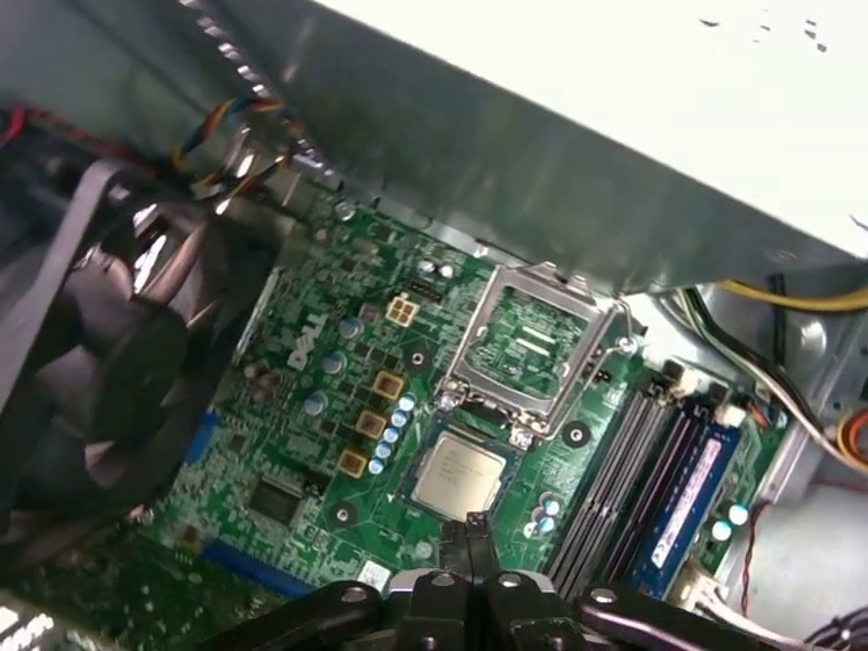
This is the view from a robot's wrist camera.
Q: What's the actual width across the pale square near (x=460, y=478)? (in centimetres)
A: 3.4
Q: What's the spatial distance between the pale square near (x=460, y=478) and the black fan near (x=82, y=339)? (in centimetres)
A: 15.2
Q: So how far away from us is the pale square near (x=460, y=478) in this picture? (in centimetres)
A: 22.6
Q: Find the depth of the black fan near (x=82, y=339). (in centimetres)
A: 11.8
